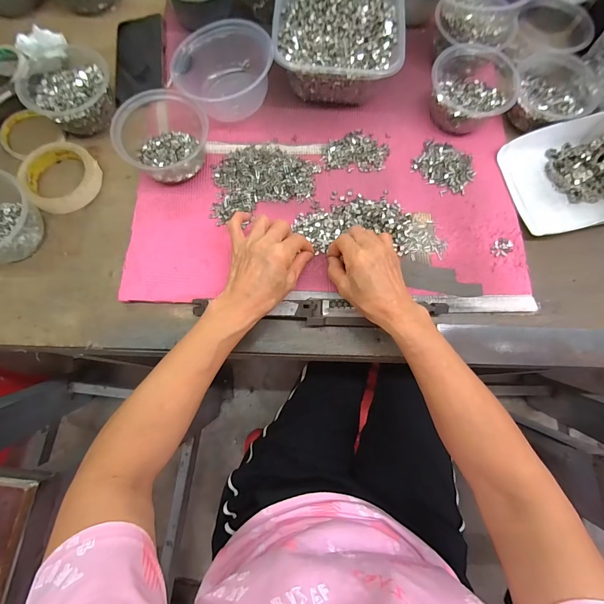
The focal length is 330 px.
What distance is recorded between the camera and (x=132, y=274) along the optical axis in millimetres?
417

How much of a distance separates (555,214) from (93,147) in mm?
650

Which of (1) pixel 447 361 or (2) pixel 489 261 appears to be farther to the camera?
(2) pixel 489 261

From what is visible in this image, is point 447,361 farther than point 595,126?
No

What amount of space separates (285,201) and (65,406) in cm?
85.8

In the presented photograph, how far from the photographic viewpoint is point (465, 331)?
0.42 meters

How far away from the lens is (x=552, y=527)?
0.28m

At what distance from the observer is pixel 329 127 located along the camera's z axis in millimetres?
486

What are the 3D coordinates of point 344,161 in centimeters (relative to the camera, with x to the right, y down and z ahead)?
(6.0, -19.8, 46.8)

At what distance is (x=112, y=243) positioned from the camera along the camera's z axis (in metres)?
0.44

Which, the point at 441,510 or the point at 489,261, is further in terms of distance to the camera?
the point at 441,510

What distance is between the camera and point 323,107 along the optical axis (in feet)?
1.62

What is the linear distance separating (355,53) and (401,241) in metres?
0.26

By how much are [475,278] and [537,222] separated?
12.0 cm

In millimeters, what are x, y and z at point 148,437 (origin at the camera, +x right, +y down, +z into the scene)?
(-145, 128, 314)

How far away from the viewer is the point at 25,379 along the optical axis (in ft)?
3.21

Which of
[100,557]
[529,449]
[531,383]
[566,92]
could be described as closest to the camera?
[100,557]

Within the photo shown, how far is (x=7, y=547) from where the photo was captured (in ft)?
1.25

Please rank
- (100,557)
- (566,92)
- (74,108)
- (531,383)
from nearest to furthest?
1. (100,557)
2. (74,108)
3. (566,92)
4. (531,383)

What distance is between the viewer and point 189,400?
1.102 ft

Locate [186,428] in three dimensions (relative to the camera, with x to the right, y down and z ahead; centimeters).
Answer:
(-12.1, 13.3, 35.0)

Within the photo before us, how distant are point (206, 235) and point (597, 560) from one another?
0.50 m

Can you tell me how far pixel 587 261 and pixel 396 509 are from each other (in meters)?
0.45
